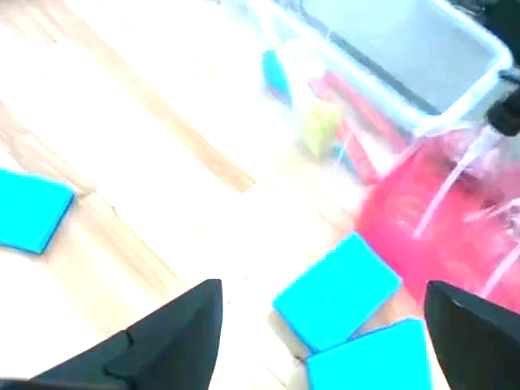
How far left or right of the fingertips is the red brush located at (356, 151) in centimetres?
right: 5.5cm
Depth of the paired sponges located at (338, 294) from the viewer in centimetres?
approx. 33.8cm
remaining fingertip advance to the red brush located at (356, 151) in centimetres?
approx. 28.5cm
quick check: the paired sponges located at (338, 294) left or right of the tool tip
right
